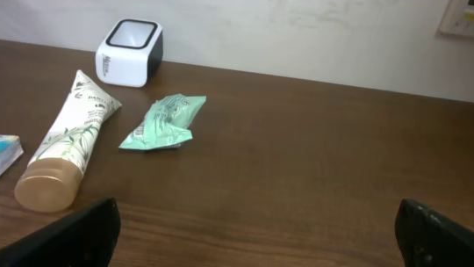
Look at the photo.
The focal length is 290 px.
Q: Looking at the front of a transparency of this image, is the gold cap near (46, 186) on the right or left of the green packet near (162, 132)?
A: left
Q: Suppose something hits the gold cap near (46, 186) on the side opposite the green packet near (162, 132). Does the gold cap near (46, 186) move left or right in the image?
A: right
